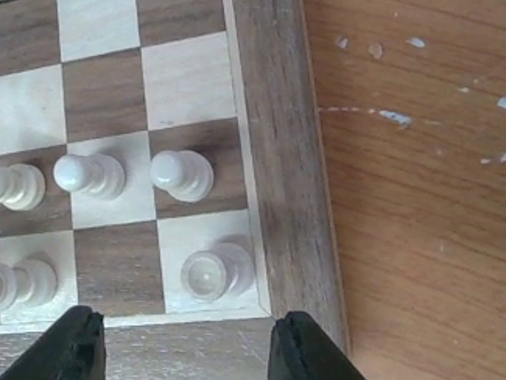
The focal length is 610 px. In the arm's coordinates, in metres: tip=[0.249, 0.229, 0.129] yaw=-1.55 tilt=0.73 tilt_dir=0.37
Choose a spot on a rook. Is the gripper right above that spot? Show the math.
Rook: at (217, 268)
Spot straight below the gripper: (288, 293)
Error right in the image ≈ -0.014 m
Error up in the image ≈ 0.008 m
Image right, in the arm's axes = (cos(yaw), sin(yaw)) = (cos(-1.55), sin(-1.55)) = (0.021, -1.000)
Image up, in the arm's axes = (-sin(yaw), cos(yaw)) = (1.000, 0.021)
Move = error right × image right + error up × image up = -0.014 × (0.021, -1.000) + 0.008 × (1.000, 0.021) = (0.008, 0.014) m
New position = tip + move = (0.249, 0.229) + (0.008, 0.014) = (0.257, 0.243) m
Length of the move = √(0.008² + 0.014²) = 0.016 m
Lined up (within 0.02 m)? 0.016 < 0.02, so yes
